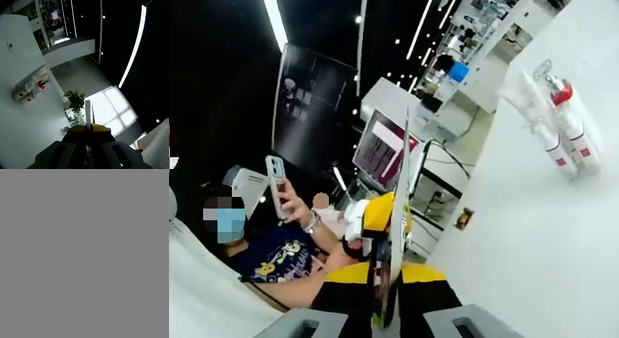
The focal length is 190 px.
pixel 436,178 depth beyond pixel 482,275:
24 inches
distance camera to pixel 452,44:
184 inches
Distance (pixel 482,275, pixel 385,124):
25 inches
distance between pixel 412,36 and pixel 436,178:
211 inches
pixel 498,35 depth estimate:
73 inches
